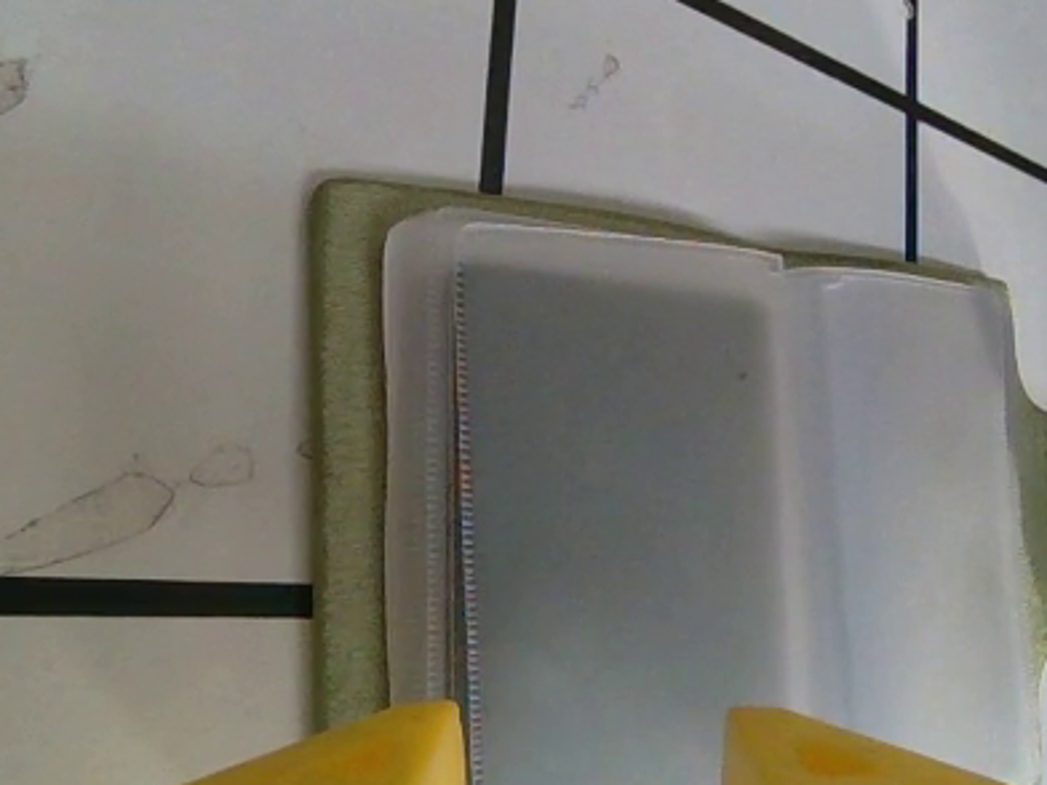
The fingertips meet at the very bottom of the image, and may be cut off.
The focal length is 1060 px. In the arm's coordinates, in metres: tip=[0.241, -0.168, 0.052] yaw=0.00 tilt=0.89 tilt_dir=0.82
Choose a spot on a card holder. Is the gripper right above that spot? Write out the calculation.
Card holder: pixel (661, 500)
Spot straight below the gripper: (361, 698)
Offset right in the image: about 0.039 m
Offset up in the image: about 0.024 m
Image right, in the arm's axes = (cos(yaw), sin(yaw)) = (cos(0.00), sin(0.00)) = (1.000, 0.000)
Image up, in the arm's axes = (-sin(yaw), cos(yaw)) = (0.000, 1.000)
Move = offset right * image right + offset up * image up = 0.039 * (1.000, 0.000) + 0.024 * (0.000, 1.000) = (0.039, 0.024) m
Target = tip + move = (0.241, -0.168) + (0.039, 0.024) = (0.280, -0.144) m
Length of the move = sqrt(0.039^2 + 0.024^2) = 0.046 m
Lined up (within 0.02 m)? 0.046 >= 0.02, so no
